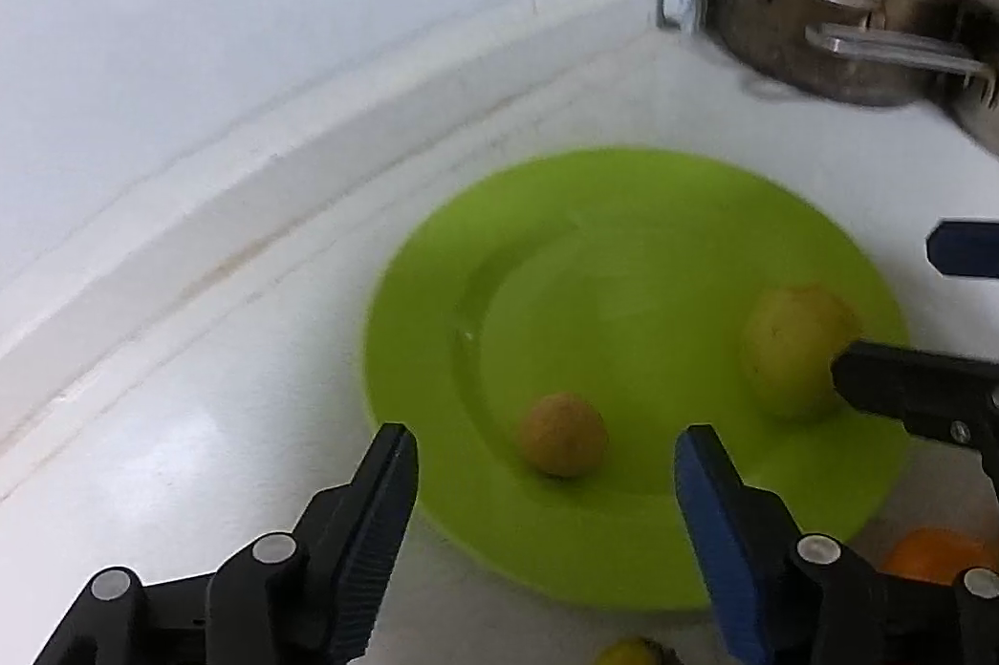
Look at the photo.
Jaw opening for the small round tan fruit? I need it in cm. 3.0 centimeters.
Say which is nearer to the lens: the round lime-green plastic plate or the small round tan fruit. The small round tan fruit.
Identify the one closer to the camera: the white counter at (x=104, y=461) or the dark calyx. The dark calyx.
